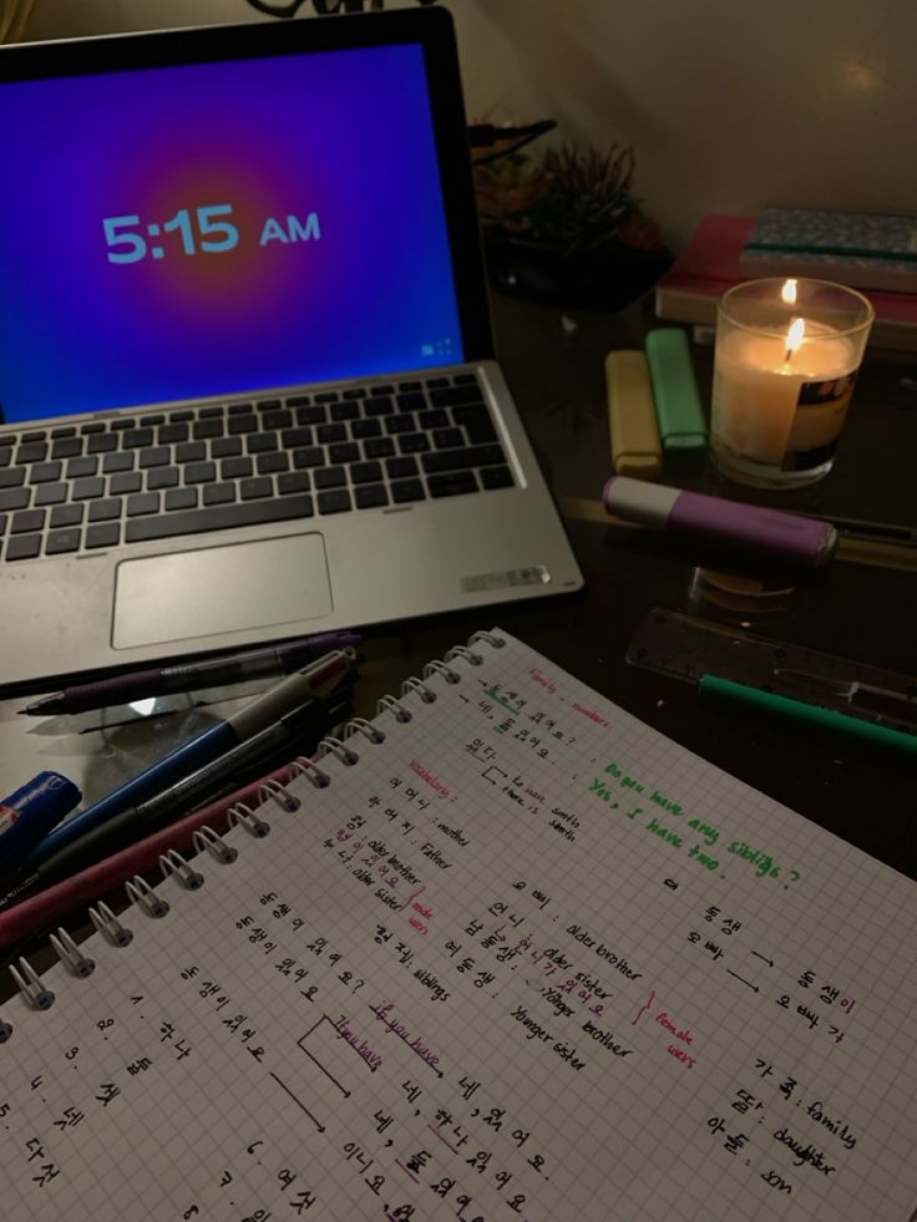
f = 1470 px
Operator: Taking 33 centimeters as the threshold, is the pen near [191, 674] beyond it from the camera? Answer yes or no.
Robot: Yes
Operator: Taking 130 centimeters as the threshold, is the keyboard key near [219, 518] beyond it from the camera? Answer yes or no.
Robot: No
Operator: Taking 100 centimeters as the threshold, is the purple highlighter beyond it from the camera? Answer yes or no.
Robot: No
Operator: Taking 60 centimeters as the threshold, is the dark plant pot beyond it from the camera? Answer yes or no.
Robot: Yes
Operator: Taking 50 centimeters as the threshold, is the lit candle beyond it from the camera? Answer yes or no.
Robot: Yes
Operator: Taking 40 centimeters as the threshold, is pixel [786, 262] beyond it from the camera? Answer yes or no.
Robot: Yes
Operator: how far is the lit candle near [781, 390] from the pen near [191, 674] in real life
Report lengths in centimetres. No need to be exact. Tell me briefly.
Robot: I'd say 29 centimeters.
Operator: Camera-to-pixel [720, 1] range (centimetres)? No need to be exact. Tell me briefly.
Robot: Looks like 79 centimeters.
